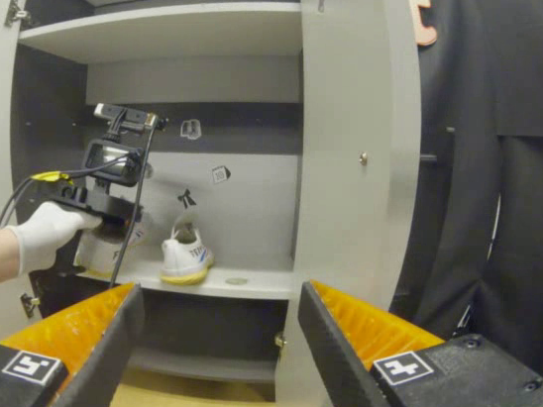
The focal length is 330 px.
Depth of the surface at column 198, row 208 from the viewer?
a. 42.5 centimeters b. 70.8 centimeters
b
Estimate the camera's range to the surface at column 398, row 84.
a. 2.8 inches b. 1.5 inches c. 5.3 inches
c
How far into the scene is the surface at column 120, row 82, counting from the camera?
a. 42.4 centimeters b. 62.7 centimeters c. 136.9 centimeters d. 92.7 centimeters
b
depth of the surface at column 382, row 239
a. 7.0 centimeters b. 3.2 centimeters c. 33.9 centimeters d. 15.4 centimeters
d
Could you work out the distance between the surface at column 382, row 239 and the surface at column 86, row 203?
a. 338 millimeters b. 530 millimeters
a
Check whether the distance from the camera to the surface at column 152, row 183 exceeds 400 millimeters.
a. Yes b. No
a
